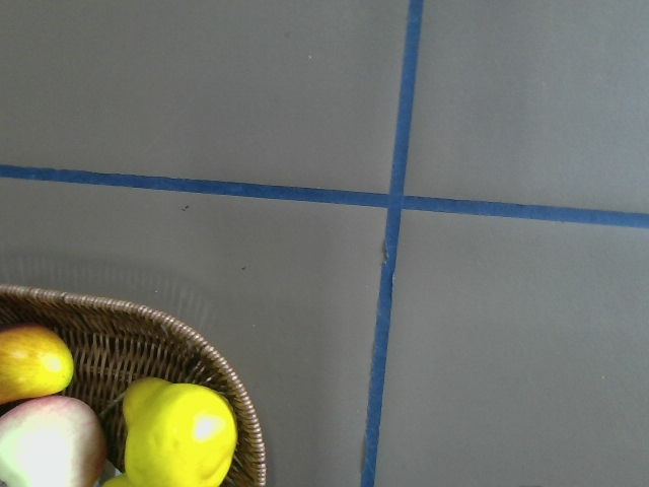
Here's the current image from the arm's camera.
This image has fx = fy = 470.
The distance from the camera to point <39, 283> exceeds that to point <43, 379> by 54 mm.
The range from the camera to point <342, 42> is 341 mm.
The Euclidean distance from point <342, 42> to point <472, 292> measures 205 mm.
